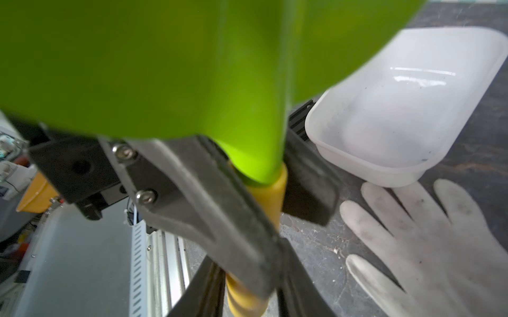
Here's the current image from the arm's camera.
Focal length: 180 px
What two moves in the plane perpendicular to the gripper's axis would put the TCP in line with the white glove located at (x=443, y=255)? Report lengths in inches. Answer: 8.0 in to the right, 3.4 in down
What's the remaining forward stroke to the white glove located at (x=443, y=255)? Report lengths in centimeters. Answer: 6.1 cm
